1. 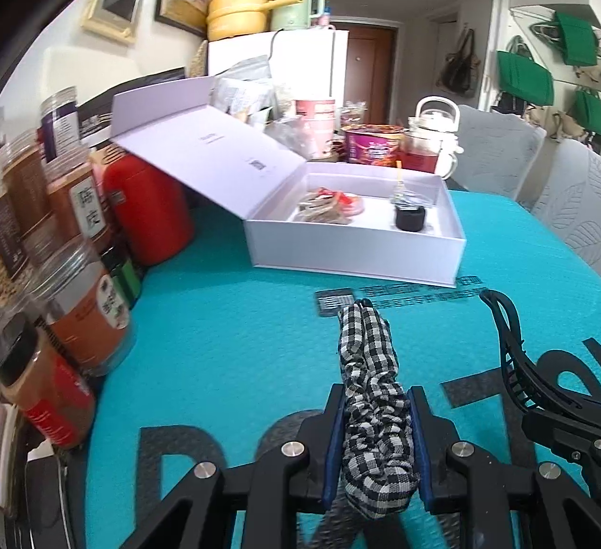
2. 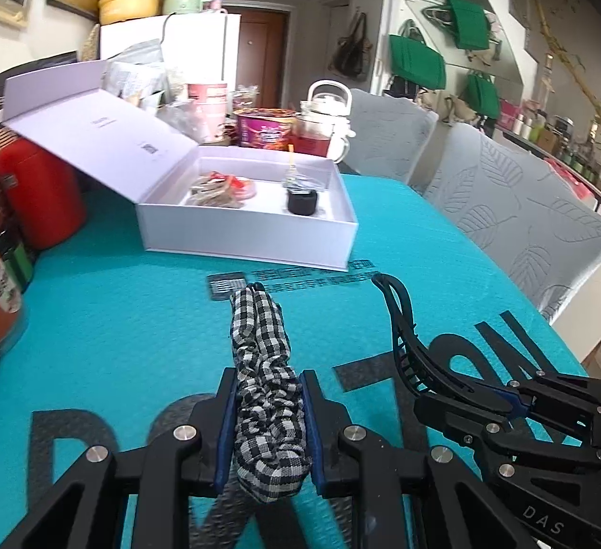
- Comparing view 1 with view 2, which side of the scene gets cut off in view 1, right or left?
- Right
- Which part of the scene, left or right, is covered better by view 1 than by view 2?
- Left
